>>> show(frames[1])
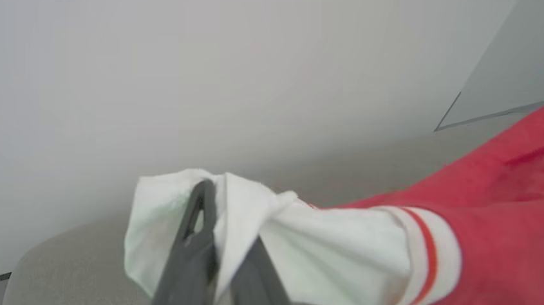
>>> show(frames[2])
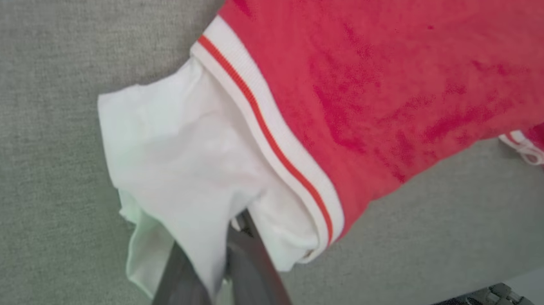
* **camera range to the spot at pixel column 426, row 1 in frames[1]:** 515 millimeters
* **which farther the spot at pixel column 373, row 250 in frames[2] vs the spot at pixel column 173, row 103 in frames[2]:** the spot at pixel column 373, row 250 in frames[2]
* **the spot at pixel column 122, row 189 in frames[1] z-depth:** 582 millimeters
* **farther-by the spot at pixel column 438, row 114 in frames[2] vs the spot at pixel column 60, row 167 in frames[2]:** 45 millimeters
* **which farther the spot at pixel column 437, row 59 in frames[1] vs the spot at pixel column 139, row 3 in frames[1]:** the spot at pixel column 437, row 59 in frames[1]
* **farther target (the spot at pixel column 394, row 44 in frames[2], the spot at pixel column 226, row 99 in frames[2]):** the spot at pixel column 394, row 44 in frames[2]
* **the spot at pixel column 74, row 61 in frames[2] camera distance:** 114 millimeters
